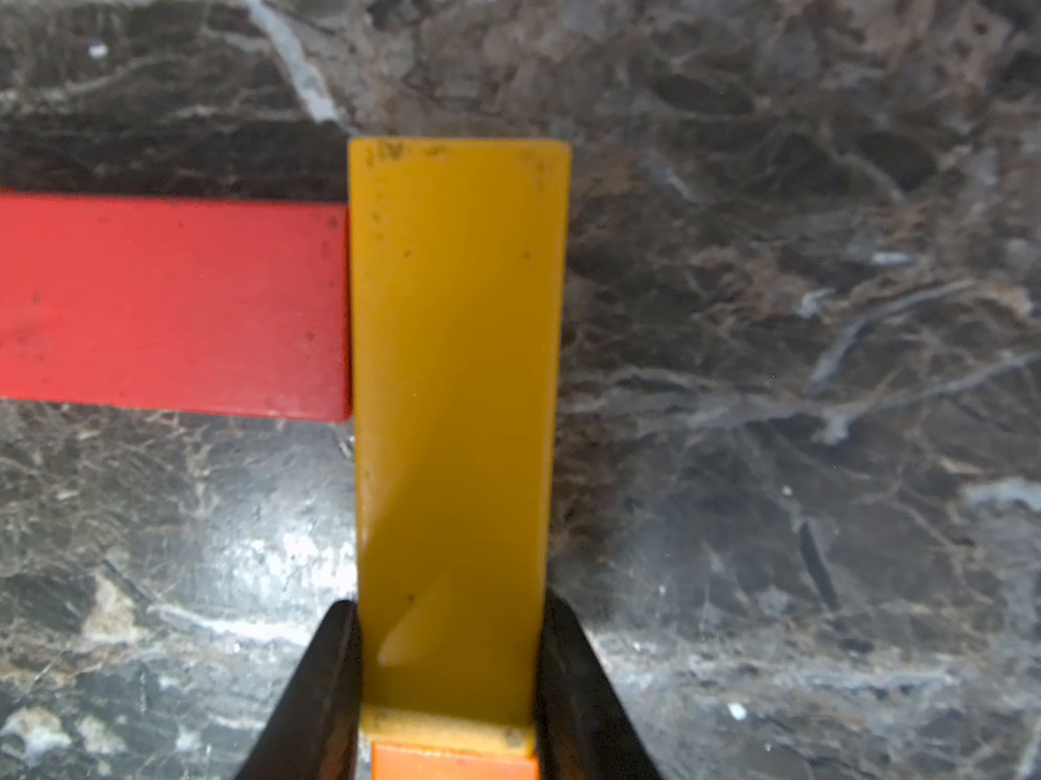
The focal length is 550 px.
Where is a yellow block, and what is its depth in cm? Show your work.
Position in the image: (459, 207)
Edges: (356, 439), (551, 442)
Size in pixels = sqrt((551 - 356)**2 + (442 - 439)**2) = 195 px
Real size ~ 2.8 cm
Depth = focal length * real size / size in pixels = 550 * 2.8 / 195 = 7.9 cm
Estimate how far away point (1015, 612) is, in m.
0.092
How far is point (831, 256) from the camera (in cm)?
8.3
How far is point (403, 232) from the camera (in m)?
0.073
